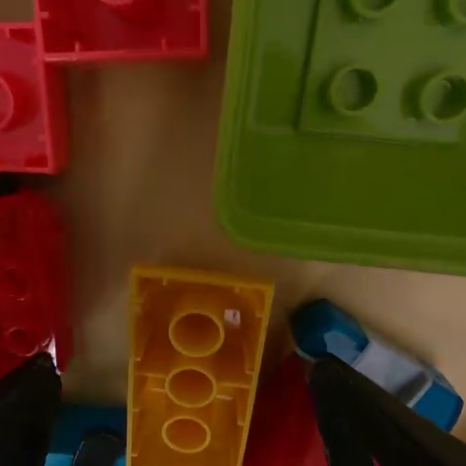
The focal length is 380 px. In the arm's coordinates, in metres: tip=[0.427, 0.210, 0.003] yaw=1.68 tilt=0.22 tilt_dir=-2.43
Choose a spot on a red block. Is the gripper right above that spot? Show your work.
Red block: pixel (285, 416)
Where the gripper would land: (183, 371)
Error right in the picture ≈ 0.028 m
Error up in the picture ≈ -0.015 m
Picture right, in the arm's axes = (cos(yaw), sin(yaw)) = (cos(1.68), sin(1.68)) = (-0.109, 0.994)
Picture up, in the arm's axes = (-sin(yaw), cos(yaw)) = (-0.994, -0.109)
Move = error right × picture right + error up × picture up = 0.028 × (-0.109, 0.994) + (-0.015) × (-0.994, -0.109) = (0.012, 0.029) m
New position = tip + move = (0.427, 0.210) + (0.012, 0.029) = (0.439, 0.239) m
Length of the move = √(0.012² + 0.029²) = 0.031 m
Lined up (within 0.02 m)? 0.031 ≥ 0.02, so no
